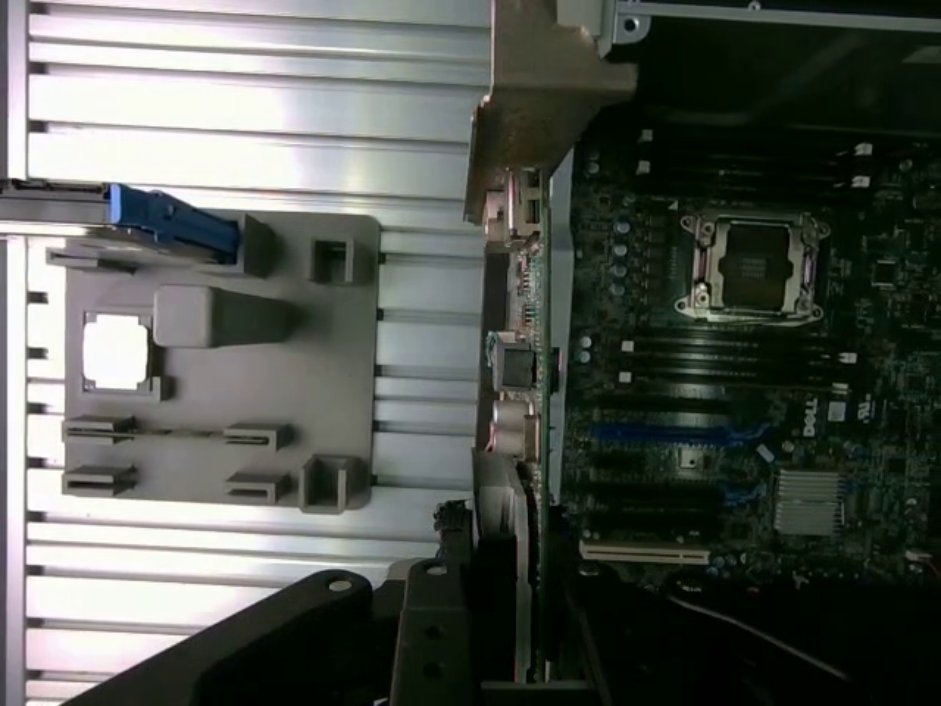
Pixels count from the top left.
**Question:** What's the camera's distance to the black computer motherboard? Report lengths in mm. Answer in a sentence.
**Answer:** Judging by eye, the black computer motherboard is 394mm from the camera.

